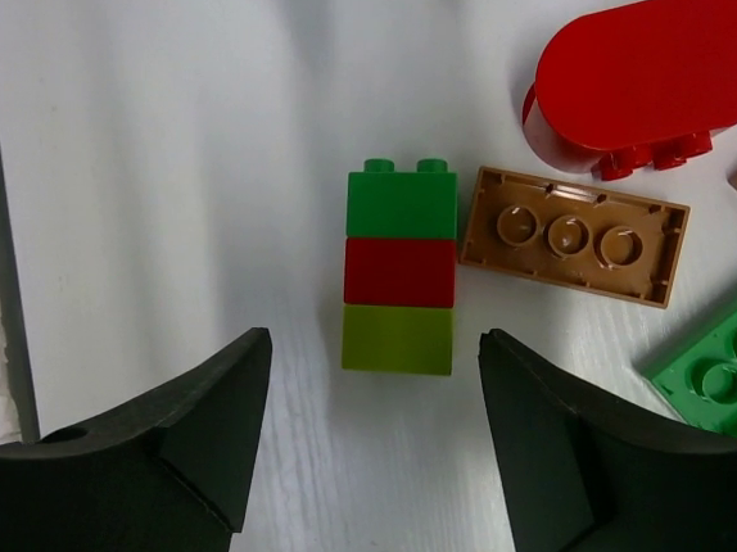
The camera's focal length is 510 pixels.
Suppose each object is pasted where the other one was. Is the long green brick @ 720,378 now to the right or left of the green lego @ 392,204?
left
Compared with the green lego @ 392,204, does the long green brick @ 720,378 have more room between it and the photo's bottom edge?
no
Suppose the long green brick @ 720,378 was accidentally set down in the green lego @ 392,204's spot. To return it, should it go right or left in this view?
right
